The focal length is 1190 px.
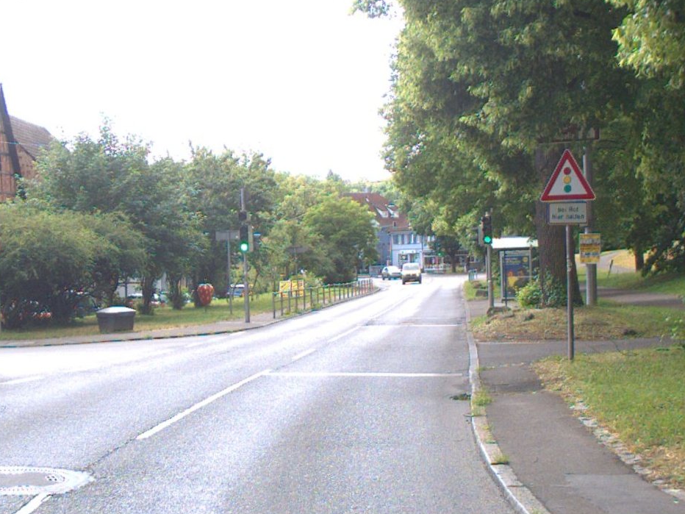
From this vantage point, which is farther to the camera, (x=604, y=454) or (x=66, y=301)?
(x=66, y=301)

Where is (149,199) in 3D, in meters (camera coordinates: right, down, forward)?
(-7.45, -2.11, 45.37)

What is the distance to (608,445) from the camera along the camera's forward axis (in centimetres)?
1042

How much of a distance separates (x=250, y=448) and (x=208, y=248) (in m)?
41.7

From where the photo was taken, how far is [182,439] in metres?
11.4

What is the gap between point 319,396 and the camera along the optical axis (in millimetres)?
16056

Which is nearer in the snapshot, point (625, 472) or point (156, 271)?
point (625, 472)

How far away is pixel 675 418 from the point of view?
36.7 feet

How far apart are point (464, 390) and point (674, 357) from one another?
13.1 feet

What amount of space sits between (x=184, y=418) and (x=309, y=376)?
672 centimetres

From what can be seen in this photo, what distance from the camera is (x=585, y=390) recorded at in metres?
14.3

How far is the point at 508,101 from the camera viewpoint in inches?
597

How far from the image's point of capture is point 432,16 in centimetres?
1570

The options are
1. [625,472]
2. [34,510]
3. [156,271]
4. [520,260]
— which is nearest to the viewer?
[34,510]

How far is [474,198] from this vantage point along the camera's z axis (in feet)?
139

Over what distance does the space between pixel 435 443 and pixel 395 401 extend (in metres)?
4.09

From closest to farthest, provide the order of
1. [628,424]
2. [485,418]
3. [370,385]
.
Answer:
[628,424] < [485,418] < [370,385]

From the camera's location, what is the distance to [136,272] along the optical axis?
40.3 m

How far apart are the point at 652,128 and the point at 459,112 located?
270 centimetres

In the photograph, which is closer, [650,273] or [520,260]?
[520,260]

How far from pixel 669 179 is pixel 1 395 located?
9466 millimetres

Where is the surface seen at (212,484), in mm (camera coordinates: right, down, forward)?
(-982, 1643, 8938)

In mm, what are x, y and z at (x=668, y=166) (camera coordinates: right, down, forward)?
(4347, -1149, 16441)
